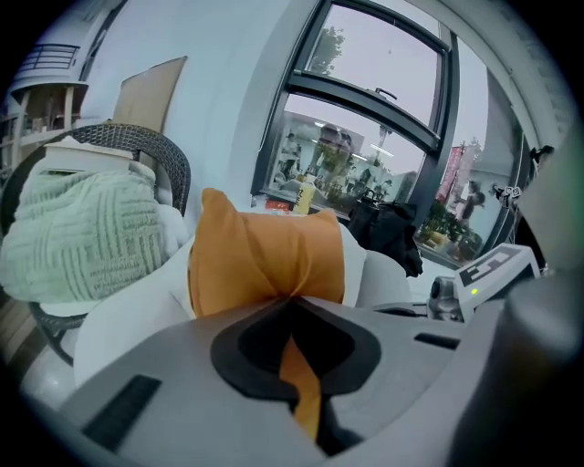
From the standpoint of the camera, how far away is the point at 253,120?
0.41 meters

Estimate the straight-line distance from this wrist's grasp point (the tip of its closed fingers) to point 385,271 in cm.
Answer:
36.9

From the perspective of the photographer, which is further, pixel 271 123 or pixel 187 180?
pixel 271 123

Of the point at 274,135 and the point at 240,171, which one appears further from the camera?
the point at 274,135

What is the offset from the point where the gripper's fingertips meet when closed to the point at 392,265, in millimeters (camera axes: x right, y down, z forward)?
(303, 52, 252)

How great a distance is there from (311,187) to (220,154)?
340mm

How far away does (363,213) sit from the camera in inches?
18.16

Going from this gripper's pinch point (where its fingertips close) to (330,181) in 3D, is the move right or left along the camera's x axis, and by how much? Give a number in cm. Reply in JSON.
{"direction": "right", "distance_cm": 21.5}

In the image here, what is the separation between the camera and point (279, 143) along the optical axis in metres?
0.69

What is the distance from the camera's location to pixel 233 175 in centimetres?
43.7

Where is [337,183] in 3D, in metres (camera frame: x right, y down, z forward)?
(0.261, -0.277, 0.746)

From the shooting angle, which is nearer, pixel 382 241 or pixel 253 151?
pixel 382 241

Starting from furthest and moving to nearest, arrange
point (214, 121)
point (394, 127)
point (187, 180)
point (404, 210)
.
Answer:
point (394, 127), point (404, 210), point (214, 121), point (187, 180)

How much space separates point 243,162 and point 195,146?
18.0 centimetres

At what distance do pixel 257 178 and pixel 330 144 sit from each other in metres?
0.43

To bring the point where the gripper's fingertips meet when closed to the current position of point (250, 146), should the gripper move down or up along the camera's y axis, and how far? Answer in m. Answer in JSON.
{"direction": "up", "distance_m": 0.386}

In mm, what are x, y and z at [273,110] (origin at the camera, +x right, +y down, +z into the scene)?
(-82, -540, 493)

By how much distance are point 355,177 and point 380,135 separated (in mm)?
282

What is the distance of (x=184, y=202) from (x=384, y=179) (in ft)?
3.04

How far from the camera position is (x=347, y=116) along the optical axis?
1.872 ft

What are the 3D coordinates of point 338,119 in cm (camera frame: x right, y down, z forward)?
(24.4, -59.8, 58.7)

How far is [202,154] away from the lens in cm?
37.8

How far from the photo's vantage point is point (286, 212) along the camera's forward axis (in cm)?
60.8

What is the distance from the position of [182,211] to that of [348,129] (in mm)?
821

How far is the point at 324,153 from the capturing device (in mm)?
686

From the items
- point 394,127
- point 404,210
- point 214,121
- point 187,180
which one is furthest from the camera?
point 394,127

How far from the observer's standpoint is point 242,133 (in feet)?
1.26
